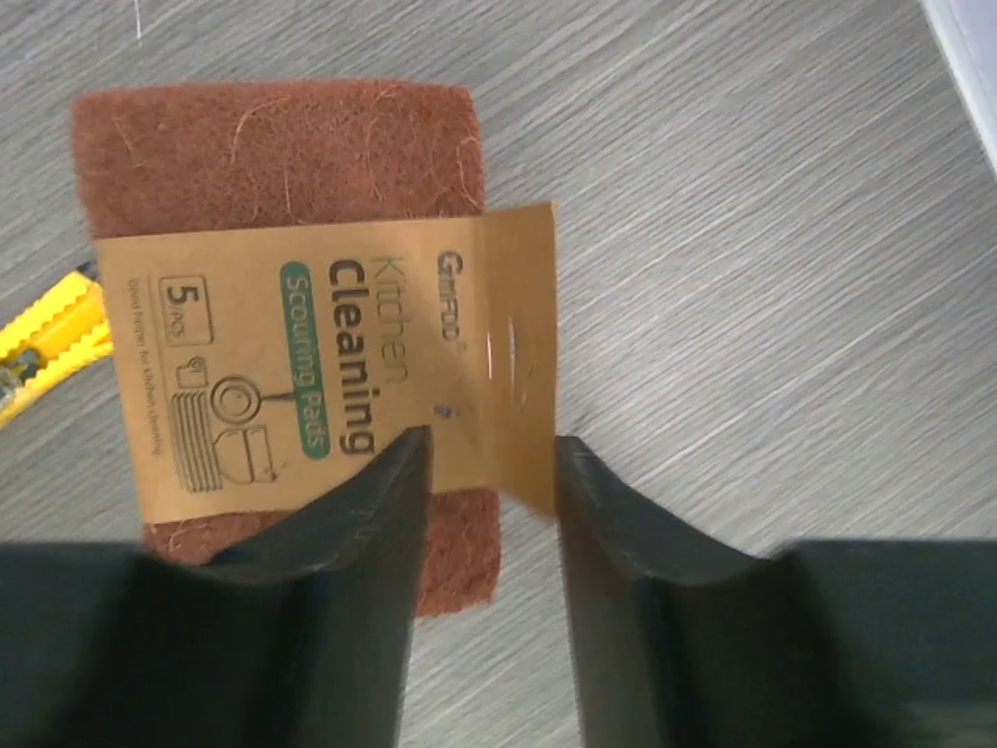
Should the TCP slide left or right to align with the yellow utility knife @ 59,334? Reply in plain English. Aligning the TCP with the yellow utility knife @ 59,334 requires a shift to the left.
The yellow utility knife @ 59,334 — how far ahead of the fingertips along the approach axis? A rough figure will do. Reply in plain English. Along the gripper's pointing direction, the yellow utility knife @ 59,334 lies ahead of the fingertips by 6 centimetres.
